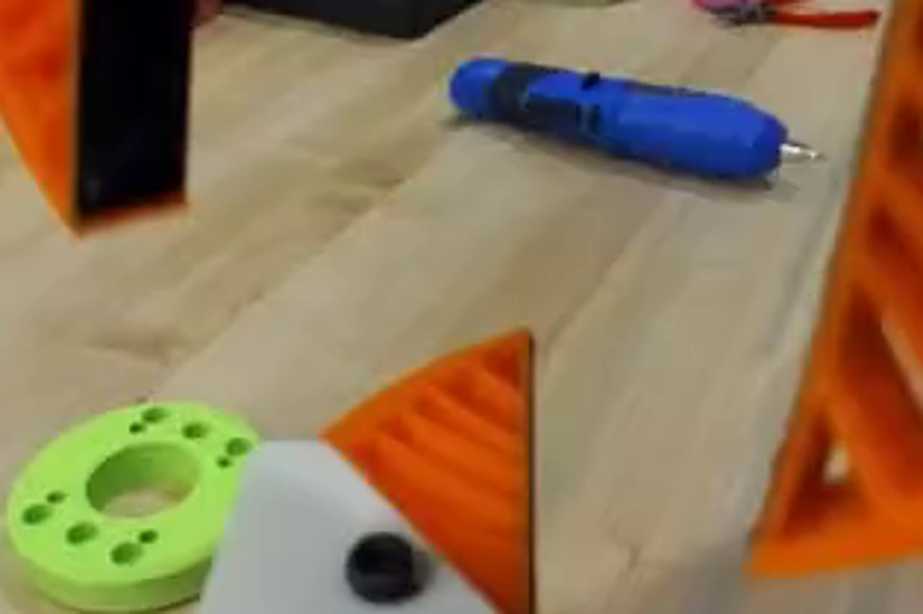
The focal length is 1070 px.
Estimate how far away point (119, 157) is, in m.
0.17
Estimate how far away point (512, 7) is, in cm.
85.3
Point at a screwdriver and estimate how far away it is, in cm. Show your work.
Pixel: (618, 118)
Opposite edges: (446, 91), (814, 154)
Span in the image = sqrt((814 - 446)^2 + (154 - 91)^2) = 373 px
Physical span ≈ 22.5 cm
Depth = focal length * physical span / span in the image = 1070 * 22.5 / 373 = 64.5 cm
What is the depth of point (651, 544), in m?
0.38
